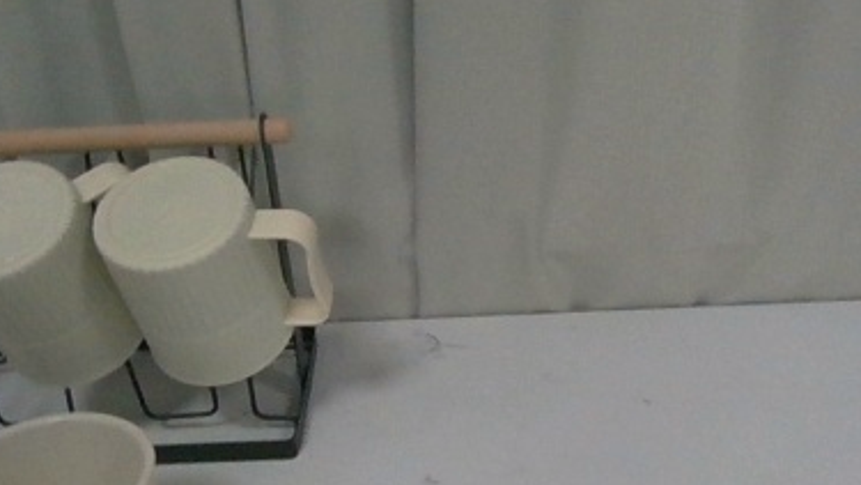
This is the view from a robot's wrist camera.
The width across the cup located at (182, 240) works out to 3.8 inches.
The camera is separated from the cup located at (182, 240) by 16.7 inches.
